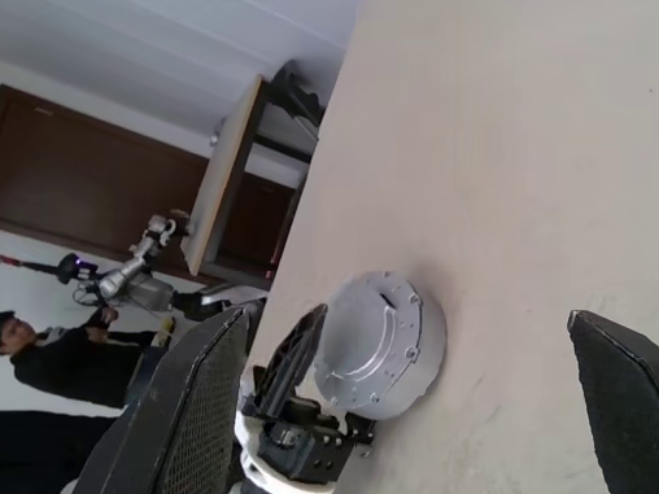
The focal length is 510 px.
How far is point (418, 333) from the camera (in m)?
0.286
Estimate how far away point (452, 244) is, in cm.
31.9
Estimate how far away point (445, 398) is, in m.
0.280
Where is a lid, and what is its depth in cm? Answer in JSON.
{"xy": [376, 342], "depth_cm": 29.5}
